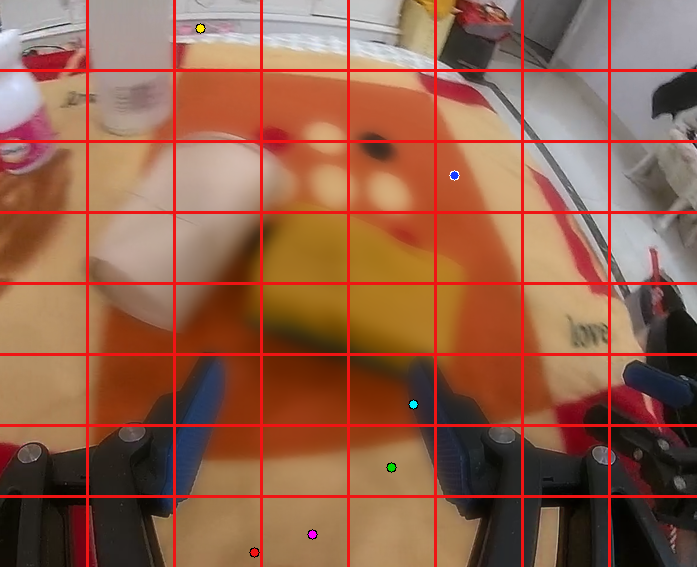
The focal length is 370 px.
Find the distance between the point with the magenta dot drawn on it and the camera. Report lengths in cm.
13.7
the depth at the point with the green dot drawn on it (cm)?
16.2
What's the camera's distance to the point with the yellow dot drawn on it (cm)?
120.0
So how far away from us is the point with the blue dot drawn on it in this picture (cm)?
29.2
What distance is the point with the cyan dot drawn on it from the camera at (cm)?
11.6
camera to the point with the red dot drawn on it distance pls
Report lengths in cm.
12.6
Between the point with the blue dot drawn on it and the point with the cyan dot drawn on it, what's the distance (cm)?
22.8
